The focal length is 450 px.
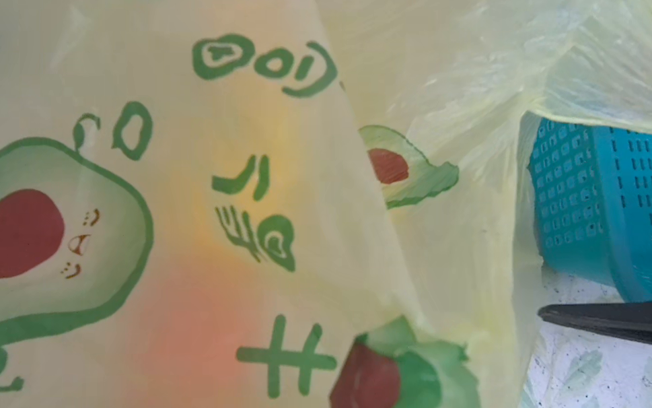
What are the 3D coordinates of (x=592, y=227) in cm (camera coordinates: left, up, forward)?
(-16.3, -1.4, 26.0)

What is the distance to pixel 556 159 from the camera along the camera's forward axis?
0.300 metres

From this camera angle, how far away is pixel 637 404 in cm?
32.6

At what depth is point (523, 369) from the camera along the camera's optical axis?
314 millimetres

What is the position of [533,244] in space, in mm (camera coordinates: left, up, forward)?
(-161, -29, 336)

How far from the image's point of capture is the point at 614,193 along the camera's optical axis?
0.772 ft

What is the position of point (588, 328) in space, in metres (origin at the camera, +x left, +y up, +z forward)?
(-0.104, -0.046, 0.167)

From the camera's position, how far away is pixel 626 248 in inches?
9.24

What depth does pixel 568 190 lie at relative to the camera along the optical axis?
0.943ft

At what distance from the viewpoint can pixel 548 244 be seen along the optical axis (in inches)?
12.52

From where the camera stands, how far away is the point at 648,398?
330 millimetres

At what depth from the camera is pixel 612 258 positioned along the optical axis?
236mm
